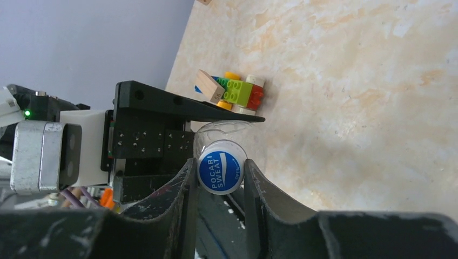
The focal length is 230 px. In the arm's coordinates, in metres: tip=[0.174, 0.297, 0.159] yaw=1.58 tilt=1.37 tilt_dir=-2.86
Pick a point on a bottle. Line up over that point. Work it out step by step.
Bottle: pixel (229, 142)
Going straight down, the gripper lands at: (340, 183)
Offset right in the picture: about 0.005 m, ignoring height (the point only appears left of the landing spot because of the viewpoint)
Offset up in the picture: about 0.013 m
Picture right, in the arm's axes = (cos(yaw), sin(yaw)) = (cos(1.58), sin(1.58)) = (-0.009, 1.000)
Picture up, in the arm's axes = (-sin(yaw), cos(yaw)) = (-1.000, -0.009)
Move = offset right * picture right + offset up * picture up = 0.005 * (-0.009, 1.000) + 0.013 * (-1.000, -0.009) = (-0.013, 0.005) m
Goal = tip + move = (0.174, 0.297) + (-0.013, 0.005) = (0.161, 0.302) m
Length of the move = sqrt((-0.013)^2 + 0.005^2) = 0.014 m
Lined up before moving (within 0.02 m)? 0.014 < 0.02, so yes
